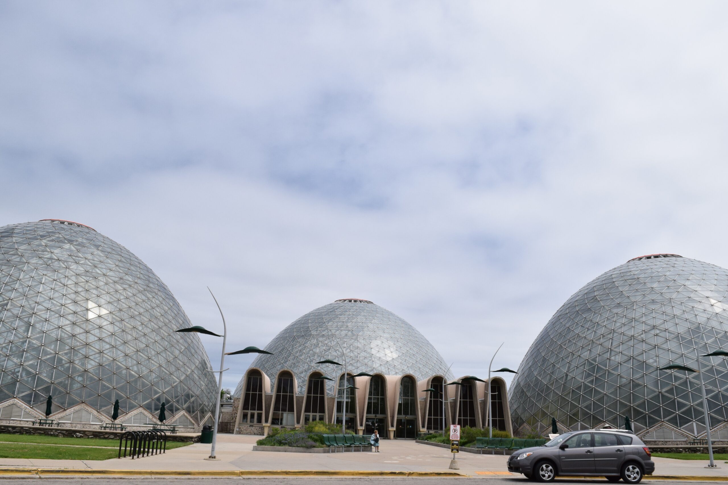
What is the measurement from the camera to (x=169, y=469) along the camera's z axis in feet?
54.2

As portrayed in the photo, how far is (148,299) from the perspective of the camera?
53.2 metres

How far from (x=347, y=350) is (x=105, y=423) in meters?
35.7

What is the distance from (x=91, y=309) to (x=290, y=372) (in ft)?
76.6

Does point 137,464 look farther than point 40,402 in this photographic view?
No

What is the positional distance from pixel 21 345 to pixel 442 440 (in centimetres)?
3832

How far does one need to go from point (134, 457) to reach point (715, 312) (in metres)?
54.6

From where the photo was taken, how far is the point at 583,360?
52.3m

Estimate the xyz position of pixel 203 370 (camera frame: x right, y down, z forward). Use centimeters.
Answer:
(-1887, 1504, 5684)

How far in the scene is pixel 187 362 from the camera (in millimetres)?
53438

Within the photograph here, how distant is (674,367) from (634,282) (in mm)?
26887

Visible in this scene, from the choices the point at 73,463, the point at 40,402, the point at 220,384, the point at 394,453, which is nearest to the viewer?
the point at 73,463

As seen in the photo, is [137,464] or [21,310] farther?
[21,310]

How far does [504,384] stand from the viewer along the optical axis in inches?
2153

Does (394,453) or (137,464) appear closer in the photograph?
(137,464)

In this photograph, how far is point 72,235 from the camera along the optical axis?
179 ft

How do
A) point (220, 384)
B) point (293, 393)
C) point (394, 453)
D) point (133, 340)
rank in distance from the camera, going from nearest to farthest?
point (220, 384), point (394, 453), point (133, 340), point (293, 393)

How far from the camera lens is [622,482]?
17.8m

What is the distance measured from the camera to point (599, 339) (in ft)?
173

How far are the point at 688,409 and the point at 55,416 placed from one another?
5556cm

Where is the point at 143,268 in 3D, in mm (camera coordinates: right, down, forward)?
(-26259, 3153, 57656)

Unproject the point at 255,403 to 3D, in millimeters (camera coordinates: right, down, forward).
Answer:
(-13103, 19492, 58562)

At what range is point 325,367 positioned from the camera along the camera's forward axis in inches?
2741
